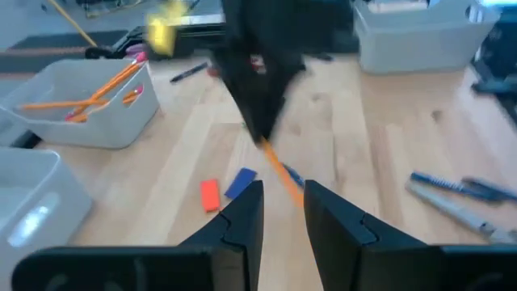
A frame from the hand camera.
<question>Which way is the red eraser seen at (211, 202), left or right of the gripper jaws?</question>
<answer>left</answer>
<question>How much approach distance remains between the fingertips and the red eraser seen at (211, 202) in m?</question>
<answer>about 0.177 metres</answer>
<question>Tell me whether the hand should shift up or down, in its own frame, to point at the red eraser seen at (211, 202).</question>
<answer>down</answer>
